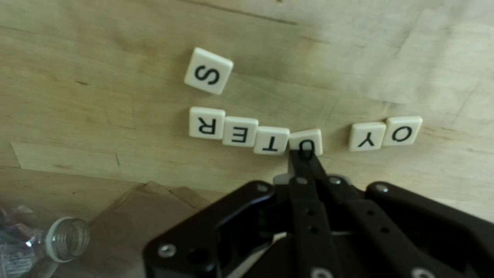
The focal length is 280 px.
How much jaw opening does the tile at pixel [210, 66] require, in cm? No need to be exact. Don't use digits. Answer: Two centimetres.
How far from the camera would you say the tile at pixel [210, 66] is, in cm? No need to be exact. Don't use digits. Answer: Thirteen centimetres.
